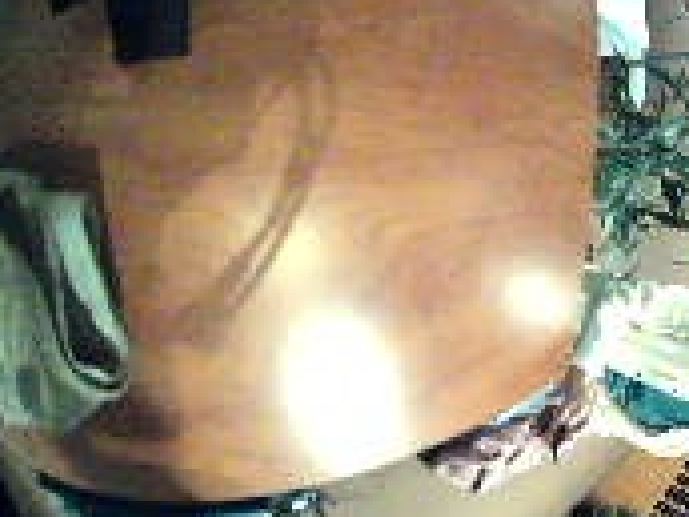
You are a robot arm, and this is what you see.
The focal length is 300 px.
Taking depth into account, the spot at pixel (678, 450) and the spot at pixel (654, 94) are 87.0 in apart.
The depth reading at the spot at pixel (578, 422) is 19.2 in.
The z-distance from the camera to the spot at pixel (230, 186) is 8.5 in.
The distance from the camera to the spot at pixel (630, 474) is 91.2 in.
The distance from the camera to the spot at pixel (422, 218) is 9.7 in.
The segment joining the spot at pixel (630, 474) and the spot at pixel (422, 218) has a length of 199.6 in.
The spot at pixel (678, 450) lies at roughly 15.3 in from the camera.
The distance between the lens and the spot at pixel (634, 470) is 90.6 in.
